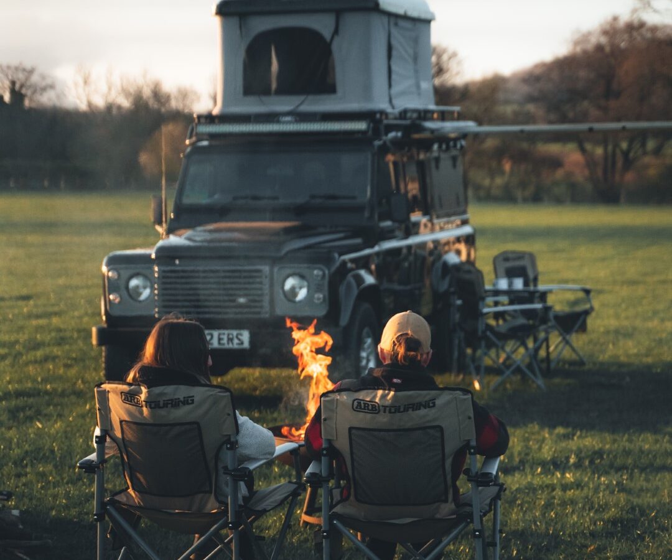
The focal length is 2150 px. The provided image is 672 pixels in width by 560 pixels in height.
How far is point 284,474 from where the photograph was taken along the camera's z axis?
1340cm

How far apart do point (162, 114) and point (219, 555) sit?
98.3 feet

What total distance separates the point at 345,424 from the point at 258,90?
40.4 feet

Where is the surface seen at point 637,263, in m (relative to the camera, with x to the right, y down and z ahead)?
(6.71, -0.37, 47.88)

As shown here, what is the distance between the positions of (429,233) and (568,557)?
10.3 m

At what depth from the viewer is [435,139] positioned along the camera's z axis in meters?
21.7

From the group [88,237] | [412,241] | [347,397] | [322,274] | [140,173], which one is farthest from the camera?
[88,237]

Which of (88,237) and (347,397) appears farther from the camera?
(88,237)

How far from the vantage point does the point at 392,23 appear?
20578mm

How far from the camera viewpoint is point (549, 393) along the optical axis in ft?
61.5

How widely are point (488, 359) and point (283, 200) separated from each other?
474 cm

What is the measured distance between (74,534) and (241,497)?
9.18 ft

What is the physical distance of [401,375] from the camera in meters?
8.34

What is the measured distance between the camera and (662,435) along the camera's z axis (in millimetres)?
15752

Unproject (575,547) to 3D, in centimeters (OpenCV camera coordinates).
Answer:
(121, 135, 1089)

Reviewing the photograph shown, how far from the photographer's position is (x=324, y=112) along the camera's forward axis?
63.4ft

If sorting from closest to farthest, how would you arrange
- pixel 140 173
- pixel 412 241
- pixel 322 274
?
pixel 322 274
pixel 412 241
pixel 140 173

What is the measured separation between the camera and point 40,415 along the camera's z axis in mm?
16836

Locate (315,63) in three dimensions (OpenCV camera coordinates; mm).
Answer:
(-195, -2018, 20076)

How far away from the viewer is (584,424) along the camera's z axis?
16.4 meters

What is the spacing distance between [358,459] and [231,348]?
866 centimetres

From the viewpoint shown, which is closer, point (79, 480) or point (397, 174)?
point (79, 480)

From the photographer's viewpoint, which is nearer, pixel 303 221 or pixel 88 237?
pixel 303 221
